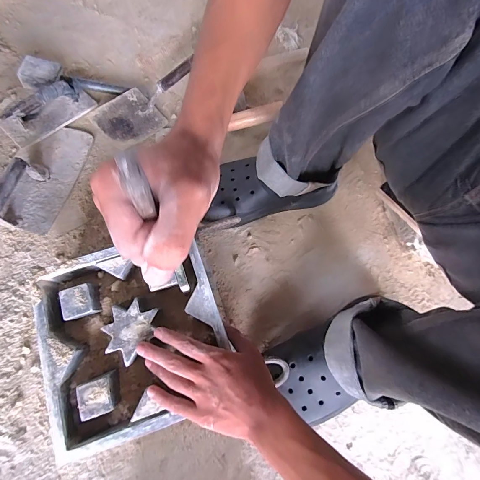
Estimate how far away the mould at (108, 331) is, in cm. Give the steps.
Edge pixels: (41, 372), (220, 312)
Real size ≈ 25.9 cm
Size in the image = √((220 − 41)² + (372 − 312)²) = 189 px
Focal length ≈ 300 px
Distance = focal length × real size ÷ size in the image = 300 × 25.9 ÷ 189 = 41.1 cm
